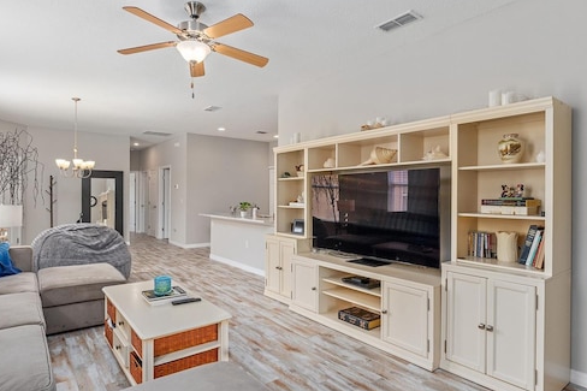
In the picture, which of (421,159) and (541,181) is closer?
(541,181)

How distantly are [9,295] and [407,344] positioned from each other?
3153mm

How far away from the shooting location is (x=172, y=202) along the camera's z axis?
8.76 metres

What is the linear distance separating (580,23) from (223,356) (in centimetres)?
327

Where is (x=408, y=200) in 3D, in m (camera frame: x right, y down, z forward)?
(0.97, 0.04, 3.16)

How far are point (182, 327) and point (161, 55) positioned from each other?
2.74 meters

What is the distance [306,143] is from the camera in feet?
13.3

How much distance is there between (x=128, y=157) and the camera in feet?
27.8

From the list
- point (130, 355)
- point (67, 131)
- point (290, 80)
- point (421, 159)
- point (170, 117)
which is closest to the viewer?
point (130, 355)

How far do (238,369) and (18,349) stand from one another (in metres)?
1.18

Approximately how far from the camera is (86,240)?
14.9 ft

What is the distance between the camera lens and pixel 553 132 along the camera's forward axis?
2.38 meters

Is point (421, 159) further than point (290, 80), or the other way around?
point (290, 80)

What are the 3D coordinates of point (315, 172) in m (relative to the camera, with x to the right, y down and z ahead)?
(0.24, -0.26, 4.08)

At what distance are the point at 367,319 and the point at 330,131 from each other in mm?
2138

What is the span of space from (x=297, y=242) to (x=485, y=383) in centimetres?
211

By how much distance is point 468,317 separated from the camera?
2.62 meters

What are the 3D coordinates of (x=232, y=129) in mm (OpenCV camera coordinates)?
(-1337, -1432, 7625)

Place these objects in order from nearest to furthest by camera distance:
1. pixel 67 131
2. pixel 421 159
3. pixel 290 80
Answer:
pixel 421 159
pixel 290 80
pixel 67 131

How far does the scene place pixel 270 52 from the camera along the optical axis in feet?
11.7

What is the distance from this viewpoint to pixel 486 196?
298 cm

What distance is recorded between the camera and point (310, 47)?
11.5 feet

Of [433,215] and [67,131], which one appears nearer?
[433,215]
